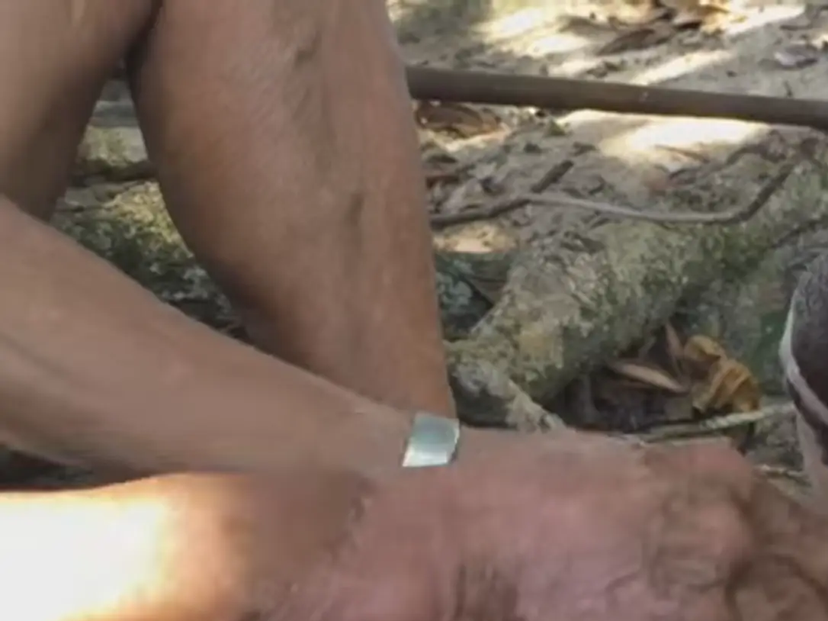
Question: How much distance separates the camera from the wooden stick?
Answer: That's 1.53m.

